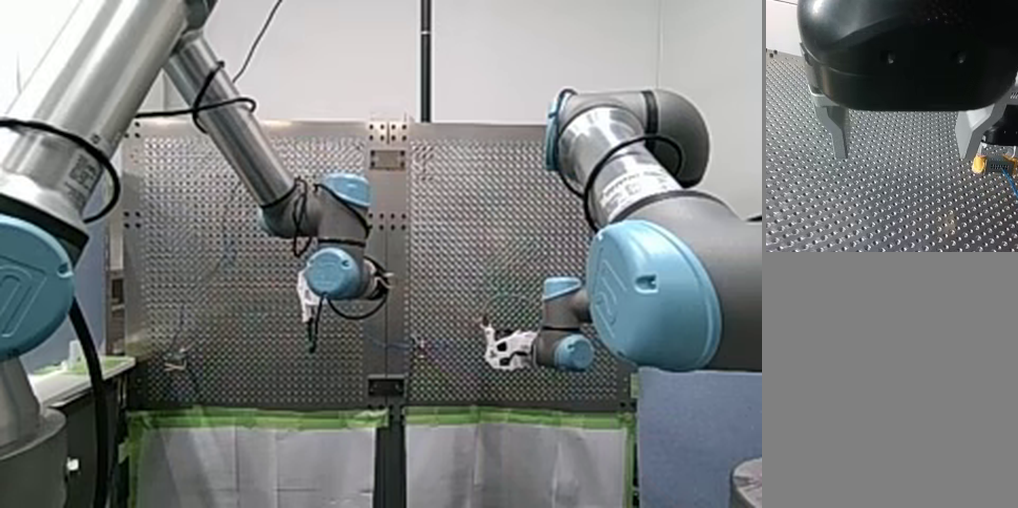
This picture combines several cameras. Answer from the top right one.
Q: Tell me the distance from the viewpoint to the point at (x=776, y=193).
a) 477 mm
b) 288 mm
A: a)
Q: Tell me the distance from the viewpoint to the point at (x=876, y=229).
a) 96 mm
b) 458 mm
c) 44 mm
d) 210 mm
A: b)
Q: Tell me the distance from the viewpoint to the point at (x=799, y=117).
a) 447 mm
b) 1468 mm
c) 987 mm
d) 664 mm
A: d)
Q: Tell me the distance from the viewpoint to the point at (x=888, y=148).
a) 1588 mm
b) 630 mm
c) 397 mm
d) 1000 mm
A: b)
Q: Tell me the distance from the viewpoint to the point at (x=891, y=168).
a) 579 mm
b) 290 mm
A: a)
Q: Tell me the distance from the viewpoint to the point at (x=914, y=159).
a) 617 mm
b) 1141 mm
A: a)
